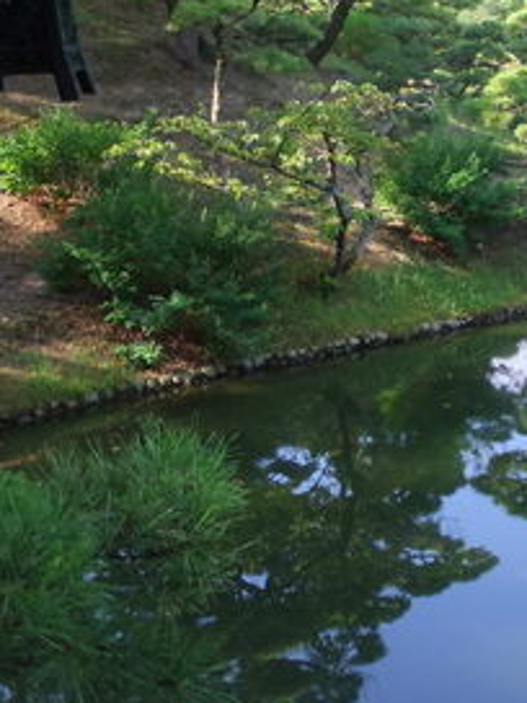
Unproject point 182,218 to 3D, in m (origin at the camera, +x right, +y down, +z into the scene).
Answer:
(-0.59, -0.98, 7.87)

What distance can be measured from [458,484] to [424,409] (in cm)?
126

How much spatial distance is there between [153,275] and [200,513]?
523cm

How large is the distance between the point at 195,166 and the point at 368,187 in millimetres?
1725

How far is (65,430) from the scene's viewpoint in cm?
665

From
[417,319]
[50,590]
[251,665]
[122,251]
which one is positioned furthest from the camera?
[417,319]

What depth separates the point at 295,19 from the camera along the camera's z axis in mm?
9834

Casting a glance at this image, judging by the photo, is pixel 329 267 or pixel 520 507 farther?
pixel 329 267

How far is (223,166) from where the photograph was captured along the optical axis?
10504 mm

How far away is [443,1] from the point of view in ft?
39.4

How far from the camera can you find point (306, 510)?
19.1 feet

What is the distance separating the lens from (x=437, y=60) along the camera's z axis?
11.2 m

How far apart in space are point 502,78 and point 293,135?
3.32 meters

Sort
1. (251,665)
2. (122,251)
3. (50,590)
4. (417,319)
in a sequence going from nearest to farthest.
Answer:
(50,590), (251,665), (122,251), (417,319)

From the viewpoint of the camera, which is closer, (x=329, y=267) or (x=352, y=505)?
(x=352, y=505)

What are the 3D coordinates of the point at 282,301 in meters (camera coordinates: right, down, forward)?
(0.16, -0.41, 8.53)

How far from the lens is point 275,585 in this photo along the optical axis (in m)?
4.98

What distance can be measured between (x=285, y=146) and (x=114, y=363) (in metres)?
2.47

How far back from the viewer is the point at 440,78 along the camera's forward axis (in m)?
11.4

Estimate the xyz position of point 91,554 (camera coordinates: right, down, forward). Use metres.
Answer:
(-0.34, 0.40, 2.30)

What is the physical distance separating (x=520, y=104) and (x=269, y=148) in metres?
3.78

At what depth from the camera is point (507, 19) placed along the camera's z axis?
12.4m

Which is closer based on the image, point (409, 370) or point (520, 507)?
point (520, 507)
